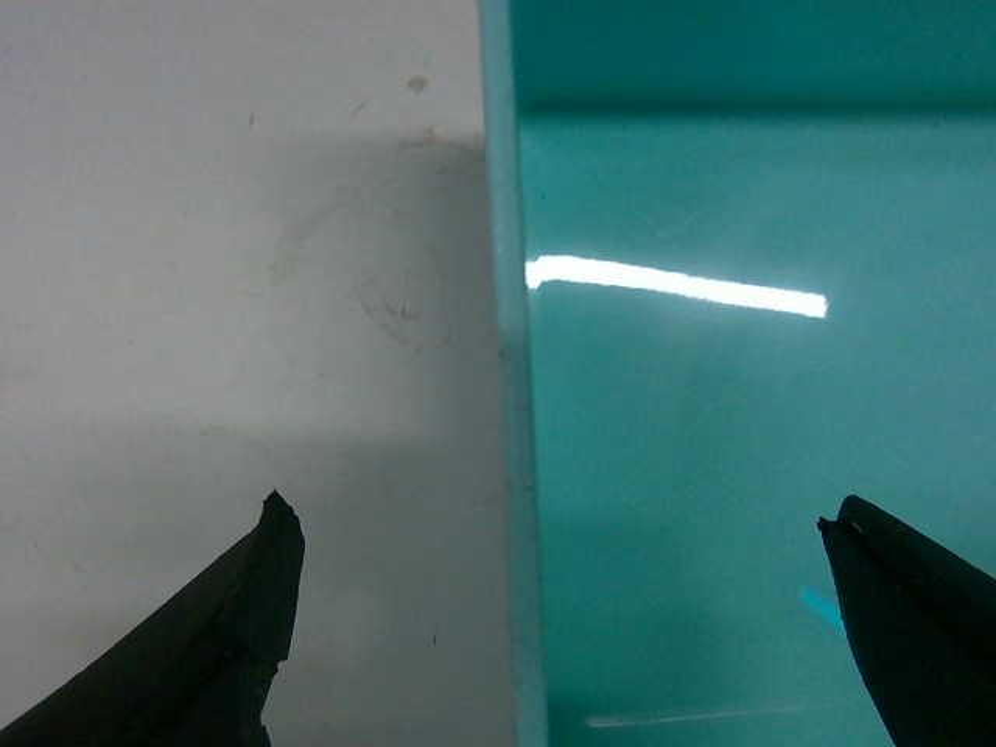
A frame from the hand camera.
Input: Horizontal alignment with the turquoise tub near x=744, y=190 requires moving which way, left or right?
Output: Right.
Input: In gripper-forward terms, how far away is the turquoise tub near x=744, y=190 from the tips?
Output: 112 mm.
